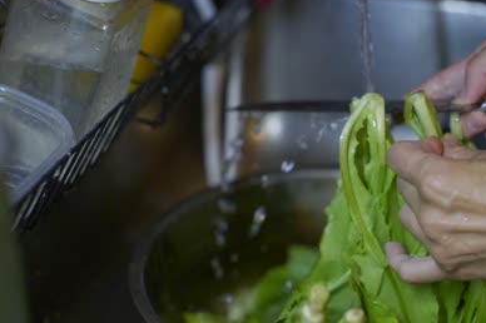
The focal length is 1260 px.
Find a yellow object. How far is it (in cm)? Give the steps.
Position in the image: (157, 39)
Endpoints: (133, 90), (172, 5)
Size in pixels = √((172 − 133)² + (90 − 5)²) = 94 px
Physical size ≈ 9.0 cm
Distance from the camera = focal length × physical size ÷ size in pixels = 1260 × 9.0 ÷ 94 = 120.6 cm
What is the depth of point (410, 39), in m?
1.40
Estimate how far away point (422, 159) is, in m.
0.92
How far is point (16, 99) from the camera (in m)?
0.93
